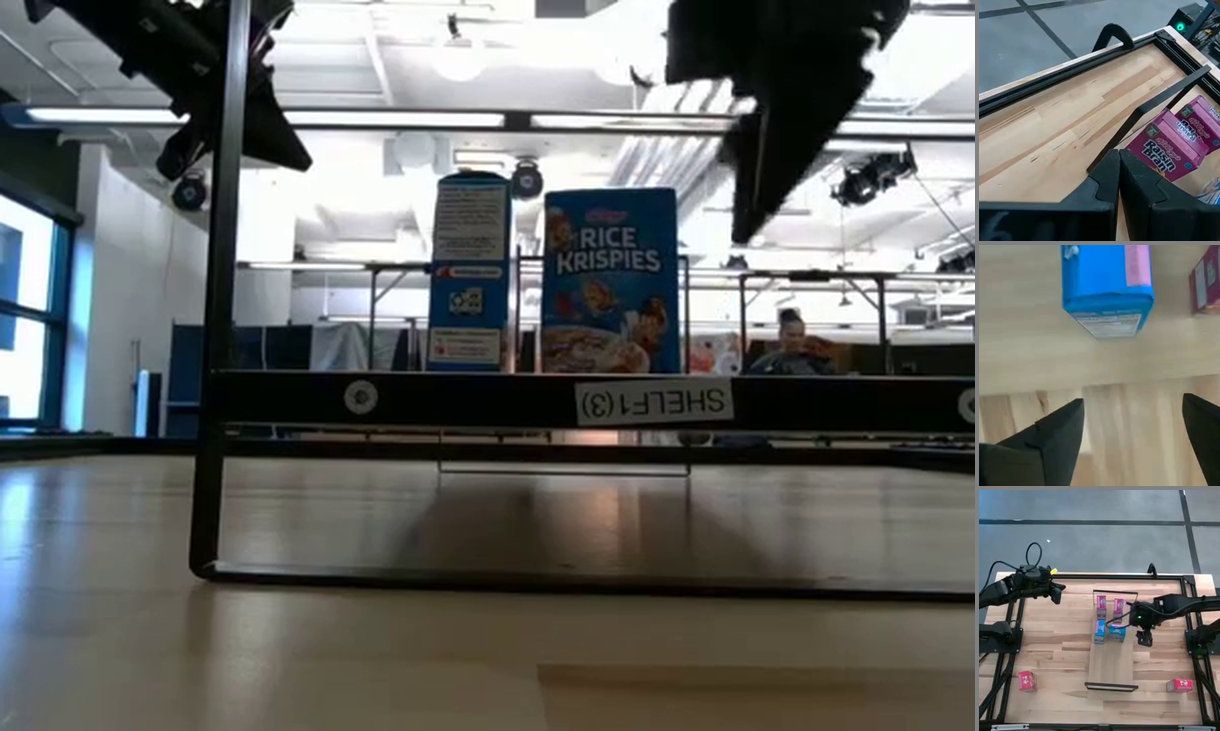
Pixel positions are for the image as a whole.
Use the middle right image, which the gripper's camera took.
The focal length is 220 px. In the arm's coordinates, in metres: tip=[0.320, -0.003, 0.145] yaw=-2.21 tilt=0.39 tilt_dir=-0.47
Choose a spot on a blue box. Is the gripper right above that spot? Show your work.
Blue box: pixel (1106, 285)
Where the gripper would land: (1131, 385)
Gap right in the picture ≈ -0.012 m
Gap up in the picture ≈ 0.055 m
Picture right, in the arm's axes = (cos(yaw), sin(yaw)) = (cos(-2.21), sin(-2.21)) = (-0.597, -0.803)
Picture up, in the arm's axes = (-sin(yaw), cos(yaw)) = (0.803, -0.597)
Move = gap right · picture right + gap up · picture up = -0.012 · (-0.597, -0.803) + 0.055 · (0.803, -0.597) = (0.051, -0.023) m
Target = tip + move = (0.320, -0.003) + (0.051, -0.023) = (0.371, -0.026) m
Distance to move = √(0.051² + (-0.023)²) = 0.056 m
Lined up (within 0.02 m)? 0.056 ≥ 0.02, so no
